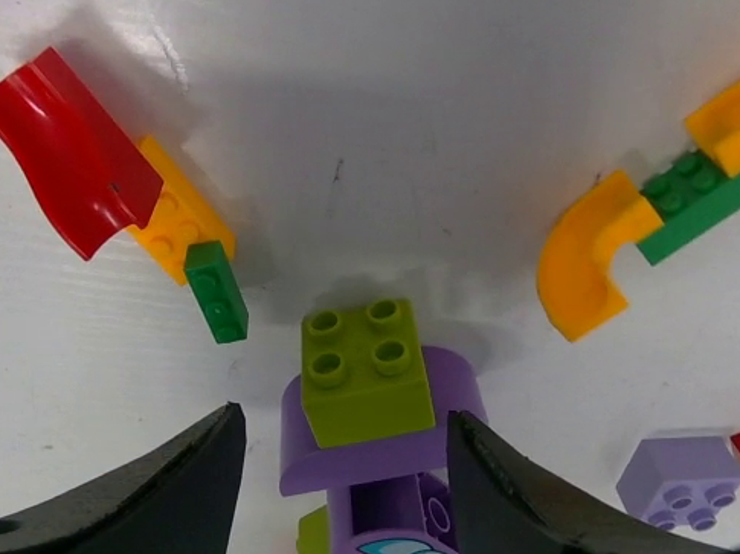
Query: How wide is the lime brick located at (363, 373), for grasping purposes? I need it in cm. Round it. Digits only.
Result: 3
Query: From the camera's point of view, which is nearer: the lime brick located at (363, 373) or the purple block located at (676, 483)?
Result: lime brick
